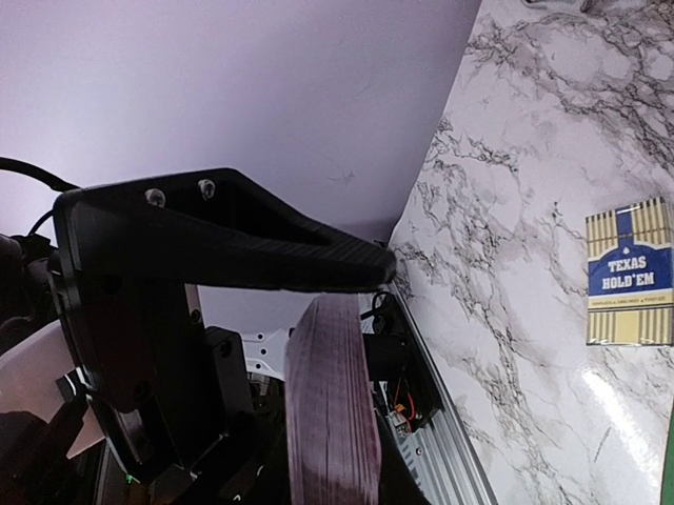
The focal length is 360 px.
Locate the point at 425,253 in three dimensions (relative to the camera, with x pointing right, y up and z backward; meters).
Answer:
(0.125, -0.004, -0.456)

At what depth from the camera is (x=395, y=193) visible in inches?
22.41

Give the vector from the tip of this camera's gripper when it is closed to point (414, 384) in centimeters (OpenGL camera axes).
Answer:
(10.2, -11.0, -31.6)

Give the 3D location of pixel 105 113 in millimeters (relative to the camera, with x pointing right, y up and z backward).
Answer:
(-325, 199, -435)

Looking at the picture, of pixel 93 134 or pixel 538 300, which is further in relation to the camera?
pixel 93 134

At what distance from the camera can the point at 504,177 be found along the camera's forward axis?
0.329 m

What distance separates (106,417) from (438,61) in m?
0.534

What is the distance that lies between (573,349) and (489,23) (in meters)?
0.383

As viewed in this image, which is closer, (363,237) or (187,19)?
(187,19)

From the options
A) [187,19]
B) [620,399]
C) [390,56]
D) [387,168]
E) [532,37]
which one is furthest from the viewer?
[387,168]

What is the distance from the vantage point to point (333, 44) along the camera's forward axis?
0.429 meters

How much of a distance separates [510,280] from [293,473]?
0.294 metres

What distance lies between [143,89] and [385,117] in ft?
1.140

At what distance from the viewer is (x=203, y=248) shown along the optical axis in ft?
0.243

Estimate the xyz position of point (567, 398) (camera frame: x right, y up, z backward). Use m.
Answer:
(0.179, -0.111, -0.217)

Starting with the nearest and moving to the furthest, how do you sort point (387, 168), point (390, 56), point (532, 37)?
point (532, 37) → point (390, 56) → point (387, 168)

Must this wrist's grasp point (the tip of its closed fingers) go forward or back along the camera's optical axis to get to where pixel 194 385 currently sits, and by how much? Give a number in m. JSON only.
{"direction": "forward", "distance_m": 0.035}

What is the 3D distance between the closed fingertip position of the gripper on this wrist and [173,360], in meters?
0.063

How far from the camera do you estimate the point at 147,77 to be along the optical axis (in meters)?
0.416

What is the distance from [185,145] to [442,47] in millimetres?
395

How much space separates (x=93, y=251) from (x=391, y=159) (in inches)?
19.80

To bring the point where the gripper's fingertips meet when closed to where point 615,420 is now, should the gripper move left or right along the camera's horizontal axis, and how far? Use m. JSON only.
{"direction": "right", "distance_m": 0.191}

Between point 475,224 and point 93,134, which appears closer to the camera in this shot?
point 475,224

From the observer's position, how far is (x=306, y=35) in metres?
0.417

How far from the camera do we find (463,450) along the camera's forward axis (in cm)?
31.4

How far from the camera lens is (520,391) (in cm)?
26.4

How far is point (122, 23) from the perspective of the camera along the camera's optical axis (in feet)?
1.193
